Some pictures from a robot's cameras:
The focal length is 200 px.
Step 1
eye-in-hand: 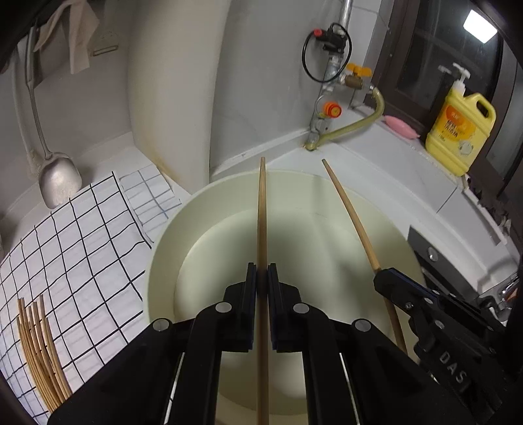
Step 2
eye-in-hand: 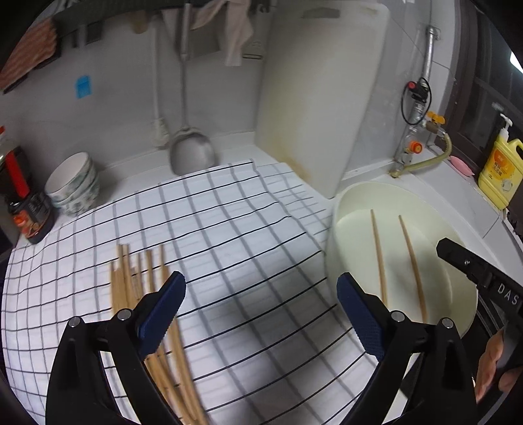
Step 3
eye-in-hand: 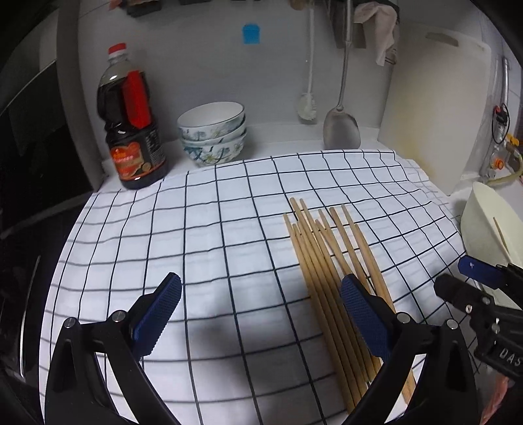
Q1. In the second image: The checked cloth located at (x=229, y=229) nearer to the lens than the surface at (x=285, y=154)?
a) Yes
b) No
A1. a

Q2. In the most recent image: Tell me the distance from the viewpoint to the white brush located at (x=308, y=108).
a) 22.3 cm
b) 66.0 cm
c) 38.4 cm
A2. c

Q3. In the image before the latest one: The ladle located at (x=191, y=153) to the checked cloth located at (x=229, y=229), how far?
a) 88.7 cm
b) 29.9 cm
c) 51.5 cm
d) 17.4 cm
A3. d

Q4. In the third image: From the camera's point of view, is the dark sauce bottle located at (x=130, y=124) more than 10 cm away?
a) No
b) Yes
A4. b

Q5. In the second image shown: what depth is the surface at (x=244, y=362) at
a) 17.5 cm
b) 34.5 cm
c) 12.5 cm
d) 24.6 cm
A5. a

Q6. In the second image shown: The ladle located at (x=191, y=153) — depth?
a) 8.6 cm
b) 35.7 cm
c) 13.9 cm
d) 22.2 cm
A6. b

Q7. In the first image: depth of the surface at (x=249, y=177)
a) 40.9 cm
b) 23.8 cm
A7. b

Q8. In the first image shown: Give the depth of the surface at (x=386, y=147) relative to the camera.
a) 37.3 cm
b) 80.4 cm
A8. a

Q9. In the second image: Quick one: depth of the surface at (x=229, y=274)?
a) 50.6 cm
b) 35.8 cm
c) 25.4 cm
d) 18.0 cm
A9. c

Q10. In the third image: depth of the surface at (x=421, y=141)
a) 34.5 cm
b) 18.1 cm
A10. a

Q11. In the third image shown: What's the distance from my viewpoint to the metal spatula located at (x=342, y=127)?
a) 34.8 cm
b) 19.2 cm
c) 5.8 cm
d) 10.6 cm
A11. a

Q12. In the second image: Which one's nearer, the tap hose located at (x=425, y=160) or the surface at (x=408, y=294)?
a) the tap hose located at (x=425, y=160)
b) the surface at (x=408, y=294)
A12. b

